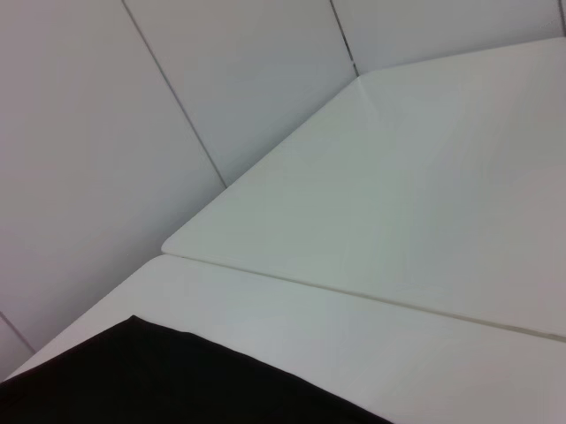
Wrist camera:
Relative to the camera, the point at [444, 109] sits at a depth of 80.1 centimetres.
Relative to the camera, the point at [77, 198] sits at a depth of 78.1 centimetres.
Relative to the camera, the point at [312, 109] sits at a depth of 105.6 centimetres.
